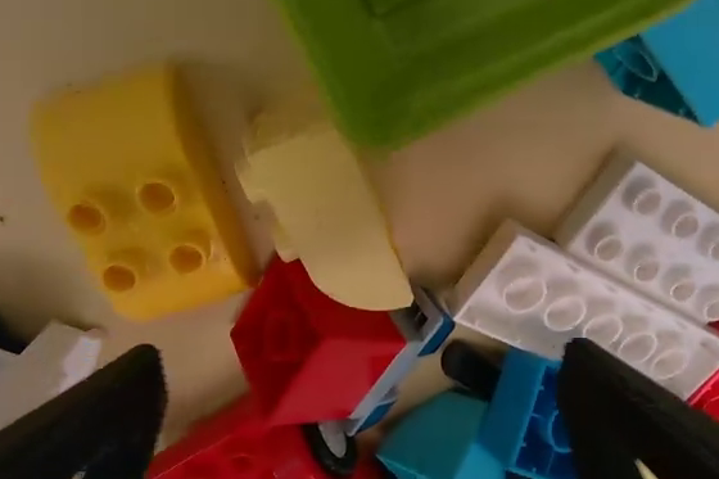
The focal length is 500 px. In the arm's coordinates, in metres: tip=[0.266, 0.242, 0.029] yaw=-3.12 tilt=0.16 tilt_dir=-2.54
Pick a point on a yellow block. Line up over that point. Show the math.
Yellow block: pixel (144, 191)
Where the gripper would land: (344, 278)
Gap right in the image ≈ -0.047 m
Gap up in the image ≈ 0.023 m
Image right, in the arm's axes = (cos(yaw), sin(yaw)) = (cos(-3.12), sin(-3.12)) = (-1.000, -0.022)
Image up, in the arm's axes = (-sin(yaw), cos(yaw)) = (0.022, -1.000)
Move = gap right × image right + gap up × image up = -0.047 × (-1.000, -0.022) + 0.023 × (0.022, -1.000) = (0.048, -0.022) m
Goal = tip + move = (0.266, 0.242) + (0.048, -0.022) = (0.314, 0.220) m
Distance to move = √(0.048² + (-0.022)²) = 0.053 m
Lined up to begin with (within 0.02 m)? 0.053 ≥ 0.02, so no
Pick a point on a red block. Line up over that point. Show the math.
Red block: pixel (298, 338)
Where the gripper would land: (344, 278)
Gap right in the image ≈ -0.012 m
Gap up in the image ≈ -0.021 m
Image right, in the arm's axes = (cos(yaw), sin(yaw)) = (cos(-3.12), sin(-3.12)) = (-1.000, -0.022)
Image up, in the arm's axes = (-sin(yaw), cos(yaw)) = (0.022, -1.000)
Move = gap right × image right + gap up × image up = -0.012 × (-1.000, -0.022) + (-0.021) × (0.022, -1.000) = (0.012, 0.021) m
Goal = tip + move = (0.266, 0.242) + (0.012, 0.021) = (0.278, 0.263) m
Distance to move = √(0.012² + 0.021²) = 0.024 m
Lined up to begin with (within 0.02 m)? 0.024 ≥ 0.02, so no
